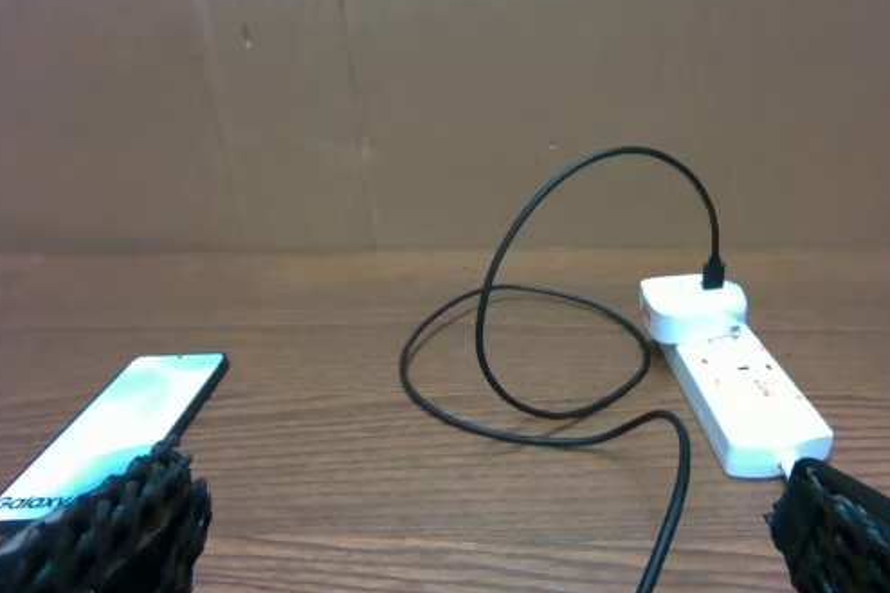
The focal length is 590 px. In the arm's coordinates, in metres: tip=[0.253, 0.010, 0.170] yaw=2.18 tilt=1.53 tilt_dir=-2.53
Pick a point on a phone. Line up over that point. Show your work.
Phone: pixel (148, 402)
Spot straight below the gripper: below the picture
Gap right in the picture ≈ -0.251 m
Gap up in the picture ≈ 0.247 m
Picture right, in the arm's axes = (cos(yaw), sin(yaw)) = (cos(2.18), sin(2.18)) = (-0.572, 0.820)
Picture up, in the arm's axes = (-sin(yaw), cos(yaw)) = (-0.820, -0.572)
Move = gap right × picture right + gap up × picture up = -0.251 × (-0.572, 0.820) + 0.247 × (-0.820, -0.572) = (-0.059, -0.347) m
Target = tip + move = (0.253, 0.010) + (-0.059, -0.347) = (0.194, -0.337) m
Length of the move = √((-0.059)² + (-0.347)²) = 0.352 m
Lined up before the move (within 0.02 m)? 0.352 ≥ 0.02, so no
